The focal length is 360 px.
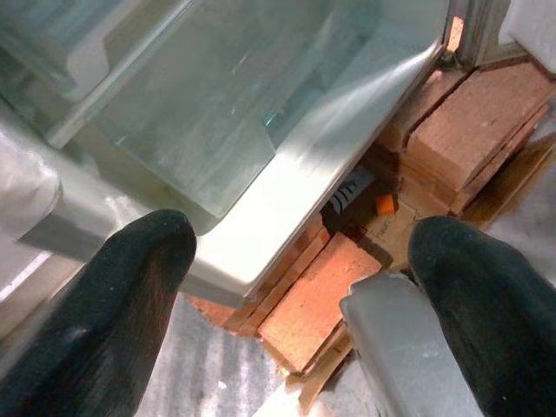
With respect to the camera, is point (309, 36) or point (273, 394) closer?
point (309, 36)

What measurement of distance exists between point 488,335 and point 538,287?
0.042 ft

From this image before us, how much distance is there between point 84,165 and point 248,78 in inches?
6.88

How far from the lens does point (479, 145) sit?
0.451m

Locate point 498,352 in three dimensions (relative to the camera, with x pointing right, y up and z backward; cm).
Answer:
(4.0, -2.6, -6.5)

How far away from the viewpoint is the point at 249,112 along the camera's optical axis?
383 mm

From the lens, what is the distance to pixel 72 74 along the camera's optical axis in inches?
8.91

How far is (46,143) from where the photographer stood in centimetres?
23.6

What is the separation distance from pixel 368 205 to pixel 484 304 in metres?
0.608

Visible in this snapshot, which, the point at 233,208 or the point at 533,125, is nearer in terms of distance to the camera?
the point at 233,208

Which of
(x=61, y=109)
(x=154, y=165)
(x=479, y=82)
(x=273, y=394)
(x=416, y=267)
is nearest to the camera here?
(x=416, y=267)

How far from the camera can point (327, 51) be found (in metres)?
0.429

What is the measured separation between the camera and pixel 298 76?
0.414 meters

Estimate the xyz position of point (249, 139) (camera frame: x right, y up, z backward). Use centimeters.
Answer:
(-3.4, 7.8, -40.4)

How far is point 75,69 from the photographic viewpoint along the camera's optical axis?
0.226 meters

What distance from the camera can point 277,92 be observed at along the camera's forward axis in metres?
0.401

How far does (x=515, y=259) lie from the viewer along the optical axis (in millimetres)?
68

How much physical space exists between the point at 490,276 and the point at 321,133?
39.9 cm

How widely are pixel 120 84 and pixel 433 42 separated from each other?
39.3 cm

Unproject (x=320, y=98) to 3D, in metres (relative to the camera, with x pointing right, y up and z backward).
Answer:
(0.053, 0.144, -0.467)

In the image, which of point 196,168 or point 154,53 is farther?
point 196,168

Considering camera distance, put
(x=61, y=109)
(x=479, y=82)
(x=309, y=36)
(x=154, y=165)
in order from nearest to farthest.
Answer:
1. (x=61, y=109)
2. (x=154, y=165)
3. (x=309, y=36)
4. (x=479, y=82)

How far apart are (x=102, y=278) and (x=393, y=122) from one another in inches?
19.01
